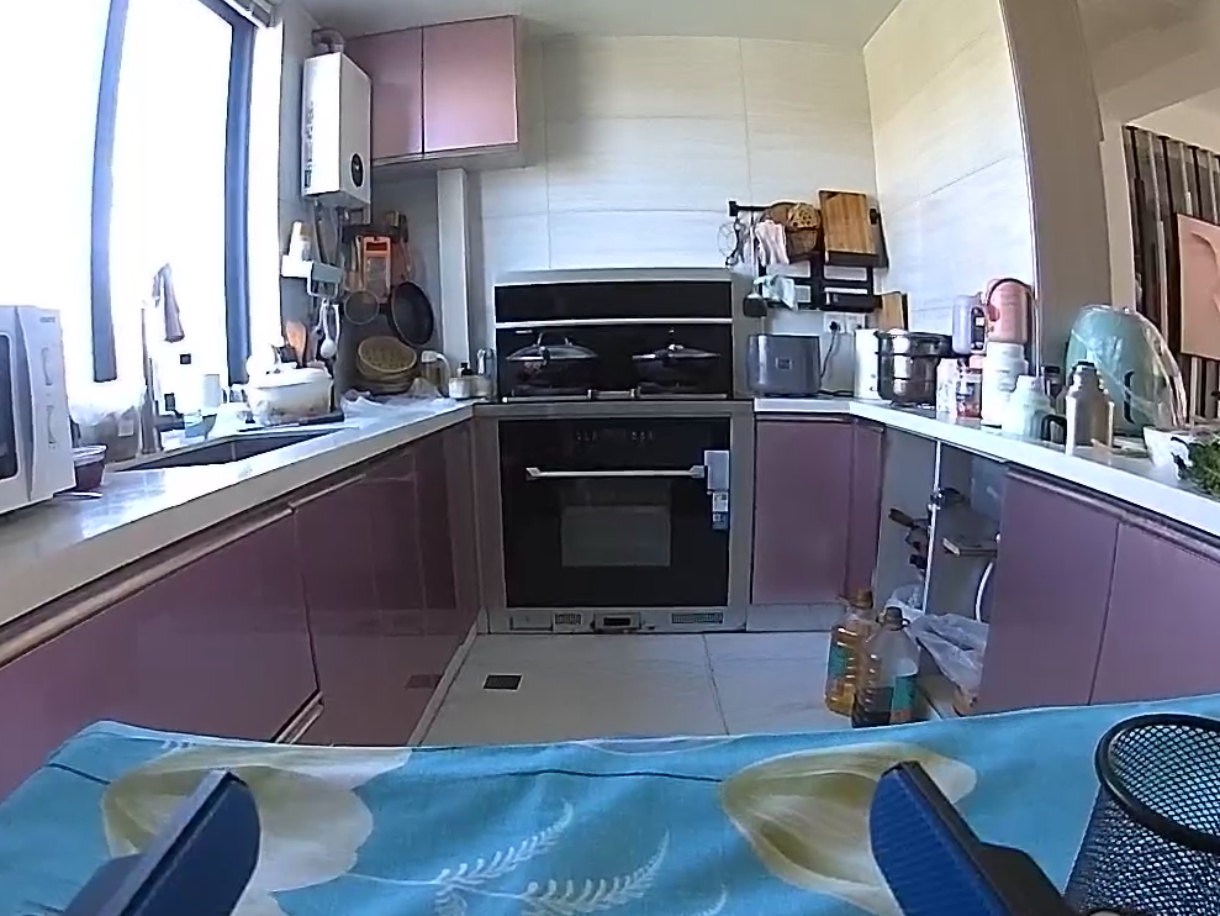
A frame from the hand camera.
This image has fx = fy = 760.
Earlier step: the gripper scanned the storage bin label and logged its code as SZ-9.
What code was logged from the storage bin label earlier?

The code logged from the storage bin label was SZ-9.

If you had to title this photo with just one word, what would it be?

Kitchen

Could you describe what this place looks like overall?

This is a bright U-shaped kitchen with glossy cabinets, pale countertops and a large window on the left. A built-in cooking unit stands against the far wall, with pots, utensils and small appliances along the counters. In the foreground, two gripper jaws reach over a table covered with a patterned cloth.

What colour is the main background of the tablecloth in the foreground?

Bright blue

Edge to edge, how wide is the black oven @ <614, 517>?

approx. 0.77 m

